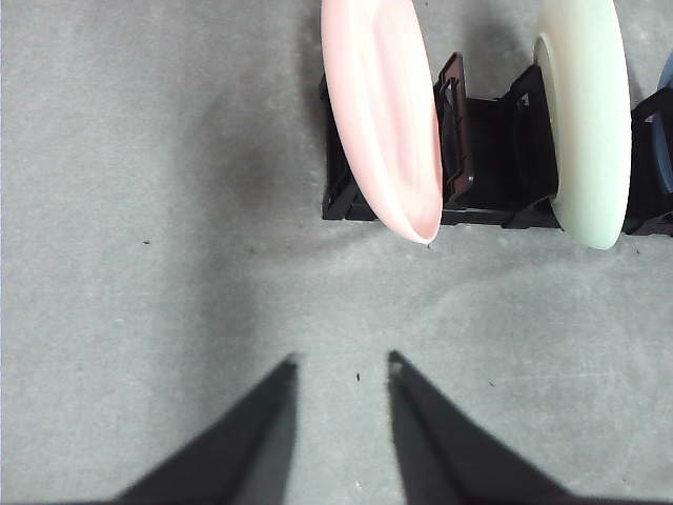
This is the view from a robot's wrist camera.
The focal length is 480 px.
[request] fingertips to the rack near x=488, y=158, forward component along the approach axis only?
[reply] 32.0 centimeters
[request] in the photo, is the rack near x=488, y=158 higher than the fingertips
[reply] yes
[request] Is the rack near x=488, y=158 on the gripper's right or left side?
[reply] right
